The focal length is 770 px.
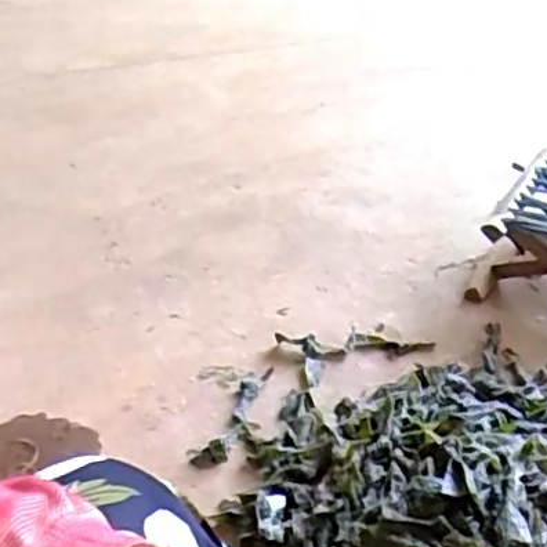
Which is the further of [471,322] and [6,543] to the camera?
[471,322]

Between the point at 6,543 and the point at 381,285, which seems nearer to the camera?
the point at 6,543

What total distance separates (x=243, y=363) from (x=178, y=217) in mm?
467

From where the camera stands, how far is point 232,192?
1347 mm

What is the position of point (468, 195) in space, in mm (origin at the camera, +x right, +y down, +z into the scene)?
(375, -150, 1455)

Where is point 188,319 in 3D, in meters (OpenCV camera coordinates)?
(-0.114, 0.063, 1.048)

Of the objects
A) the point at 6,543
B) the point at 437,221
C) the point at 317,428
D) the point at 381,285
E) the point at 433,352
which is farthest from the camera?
the point at 437,221

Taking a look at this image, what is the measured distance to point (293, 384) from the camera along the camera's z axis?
3.122ft

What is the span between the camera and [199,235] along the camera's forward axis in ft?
4.124

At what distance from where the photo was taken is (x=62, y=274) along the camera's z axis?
3.871ft

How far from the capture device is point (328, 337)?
1022mm

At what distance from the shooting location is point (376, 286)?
3.617 ft

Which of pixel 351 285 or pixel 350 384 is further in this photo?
pixel 351 285

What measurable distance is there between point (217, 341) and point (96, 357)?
0.161 meters

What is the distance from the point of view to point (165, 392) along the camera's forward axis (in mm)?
950

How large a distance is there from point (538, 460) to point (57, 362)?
62.0 centimetres

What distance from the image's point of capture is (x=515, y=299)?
3.559 ft

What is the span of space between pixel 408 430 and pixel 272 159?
0.792m

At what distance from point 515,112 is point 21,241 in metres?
1.080

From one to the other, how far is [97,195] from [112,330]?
353 millimetres

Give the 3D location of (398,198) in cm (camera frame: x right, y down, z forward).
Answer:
(21.2, -12.7, 129.1)

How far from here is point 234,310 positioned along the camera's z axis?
3.509 ft

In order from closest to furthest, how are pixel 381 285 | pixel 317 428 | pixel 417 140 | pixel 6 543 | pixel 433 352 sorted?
pixel 6 543, pixel 317 428, pixel 433 352, pixel 381 285, pixel 417 140
